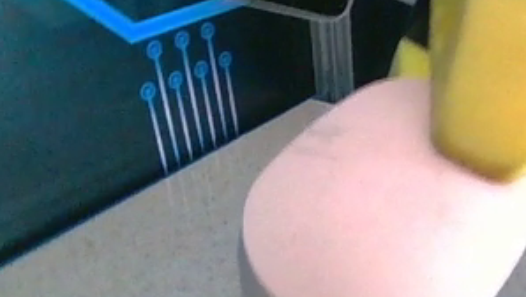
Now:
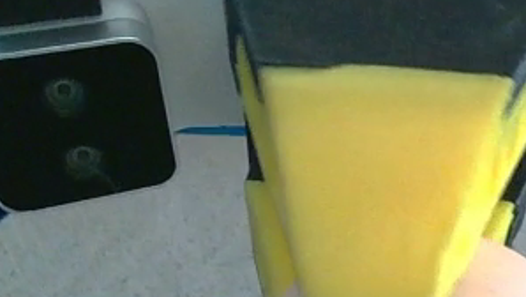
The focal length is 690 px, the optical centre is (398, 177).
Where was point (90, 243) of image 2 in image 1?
hidden
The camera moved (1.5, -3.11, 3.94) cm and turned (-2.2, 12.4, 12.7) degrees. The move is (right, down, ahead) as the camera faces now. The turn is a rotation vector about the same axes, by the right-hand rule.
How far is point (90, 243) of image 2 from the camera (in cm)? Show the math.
Same point in image 1: hidden, so can't triangulate
Estimated depth ≈ 61.7 cm
